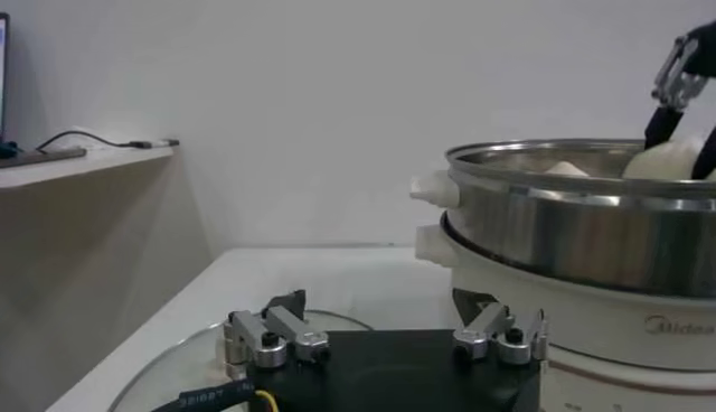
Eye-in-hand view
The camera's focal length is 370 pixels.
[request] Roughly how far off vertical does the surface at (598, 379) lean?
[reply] Roughly 9°
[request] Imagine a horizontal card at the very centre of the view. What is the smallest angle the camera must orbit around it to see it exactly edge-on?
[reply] Roughly 15°
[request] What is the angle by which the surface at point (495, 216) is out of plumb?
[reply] Roughly 2°
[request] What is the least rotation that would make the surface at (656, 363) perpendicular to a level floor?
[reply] Roughly 8°
